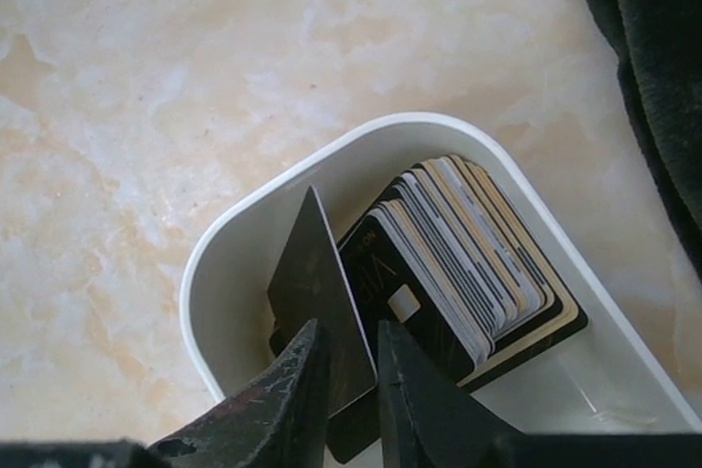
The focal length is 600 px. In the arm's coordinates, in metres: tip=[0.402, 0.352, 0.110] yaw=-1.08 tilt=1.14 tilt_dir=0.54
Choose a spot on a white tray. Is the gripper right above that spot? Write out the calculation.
White tray: at (201, 262)
Spot straight below the gripper: (358, 335)
Offset right in the picture: about -0.045 m
Offset up in the picture: about 0.022 m
Picture right, in the arm's axes = (cos(yaw), sin(yaw)) = (cos(-1.08), sin(-1.08)) = (0.471, -0.882)
Picture up, in the arm's axes = (-sin(yaw), cos(yaw)) = (0.882, 0.471)
Move = offset right * picture right + offset up * picture up = -0.045 * (0.471, -0.882) + 0.022 * (0.882, 0.471) = (-0.002, 0.050) m
Target = tip + move = (0.402, 0.352) + (-0.002, 0.050) = (0.400, 0.402) m
Distance to move = sqrt((-0.002)^2 + 0.050^2) = 0.050 m
Lined up (within 0.02 m)? 0.050 >= 0.02, so no
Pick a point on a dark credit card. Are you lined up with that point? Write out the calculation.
Dark credit card: at (317, 280)
Spot straight below the gripper: (358, 335)
Offset right in the picture: about -0.013 m
Offset up in the picture: about 0.018 m
Picture right, in the arm's axes = (cos(yaw), sin(yaw)) = (cos(-1.08), sin(-1.08)) = (0.471, -0.882)
Picture up, in the arm's axes = (-sin(yaw), cos(yaw)) = (0.882, 0.471)
Move = offset right * picture right + offset up * picture up = -0.013 * (0.471, -0.882) + 0.018 * (0.882, 0.471) = (0.010, 0.020) m
Target = tip + move = (0.402, 0.352) + (0.010, 0.020) = (0.412, 0.372) m
Distance to move = sqrt(0.010^2 + 0.020^2) = 0.022 m
Lined up (within 0.02 m)? 0.022 >= 0.02, so no
